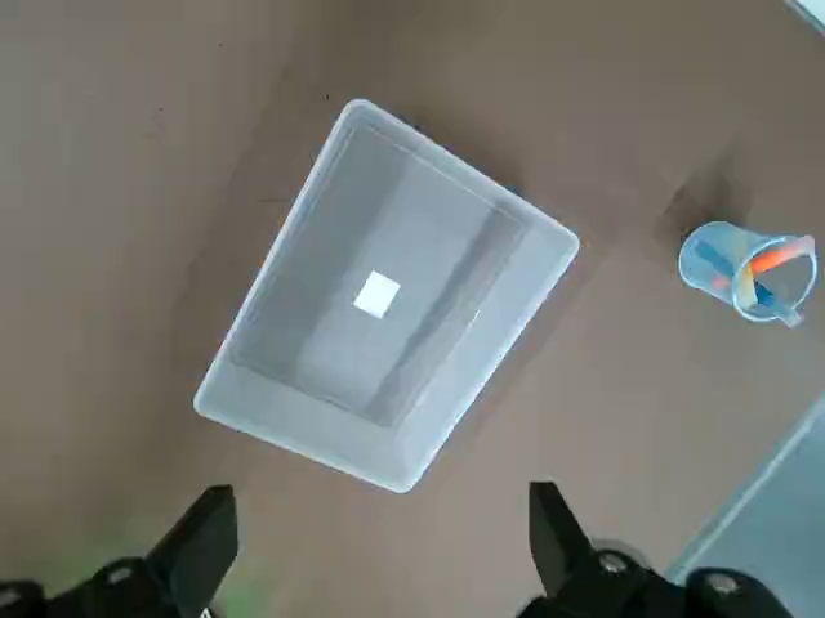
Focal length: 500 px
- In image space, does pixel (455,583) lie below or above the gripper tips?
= below
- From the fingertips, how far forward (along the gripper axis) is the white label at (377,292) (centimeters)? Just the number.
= 40.5
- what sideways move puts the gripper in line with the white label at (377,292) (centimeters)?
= 3.4 to the left
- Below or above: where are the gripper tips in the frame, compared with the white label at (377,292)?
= below
